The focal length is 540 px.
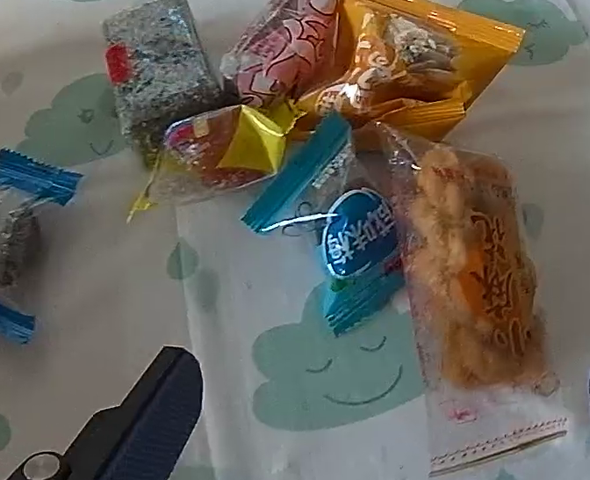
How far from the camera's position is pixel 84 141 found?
0.198 m

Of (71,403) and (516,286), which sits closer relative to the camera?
(516,286)

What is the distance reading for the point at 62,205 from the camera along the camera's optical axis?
17.7 cm

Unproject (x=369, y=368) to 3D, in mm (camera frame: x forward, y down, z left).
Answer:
(160, 39, -22)

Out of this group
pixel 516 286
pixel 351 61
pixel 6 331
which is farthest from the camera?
pixel 351 61

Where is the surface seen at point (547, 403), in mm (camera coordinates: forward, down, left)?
(150, 53, -76)

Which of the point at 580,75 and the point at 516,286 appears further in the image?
the point at 580,75

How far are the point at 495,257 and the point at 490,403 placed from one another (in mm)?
47

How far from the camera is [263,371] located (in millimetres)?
162

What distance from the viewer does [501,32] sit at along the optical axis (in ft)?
0.528

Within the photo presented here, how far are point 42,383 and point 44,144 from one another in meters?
0.092

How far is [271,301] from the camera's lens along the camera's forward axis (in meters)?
0.170

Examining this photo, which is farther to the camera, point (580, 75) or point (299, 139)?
point (580, 75)

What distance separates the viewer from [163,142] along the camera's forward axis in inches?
6.29

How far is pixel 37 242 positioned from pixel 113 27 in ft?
0.272

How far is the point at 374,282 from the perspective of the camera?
0.525 ft

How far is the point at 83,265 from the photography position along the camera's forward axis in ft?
0.585

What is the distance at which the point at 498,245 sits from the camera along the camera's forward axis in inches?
5.56

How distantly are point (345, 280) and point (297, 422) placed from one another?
0.148 ft

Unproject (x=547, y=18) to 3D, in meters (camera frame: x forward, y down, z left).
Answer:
(0.211, -0.101, -0.112)

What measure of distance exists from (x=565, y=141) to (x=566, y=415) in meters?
0.103

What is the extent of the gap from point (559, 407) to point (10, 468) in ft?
0.591

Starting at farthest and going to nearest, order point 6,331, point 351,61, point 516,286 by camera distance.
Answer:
1. point 351,61
2. point 6,331
3. point 516,286
